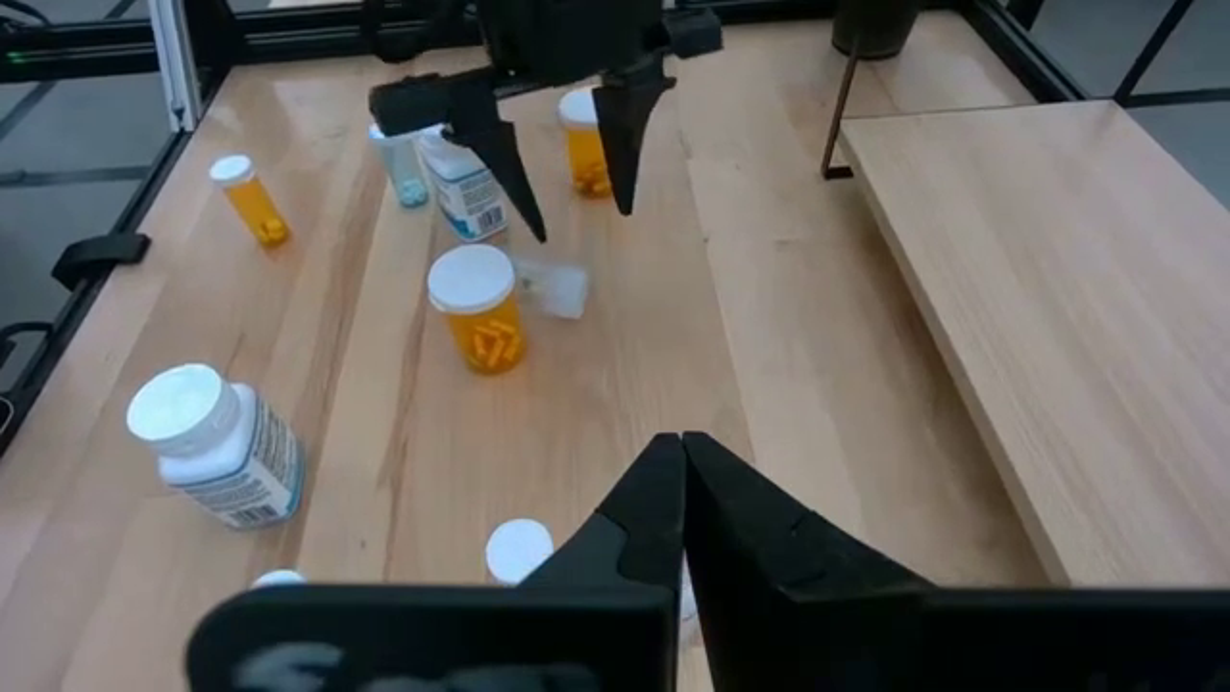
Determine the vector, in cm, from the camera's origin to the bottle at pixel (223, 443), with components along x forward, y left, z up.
(27.4, 17.5, -4.2)
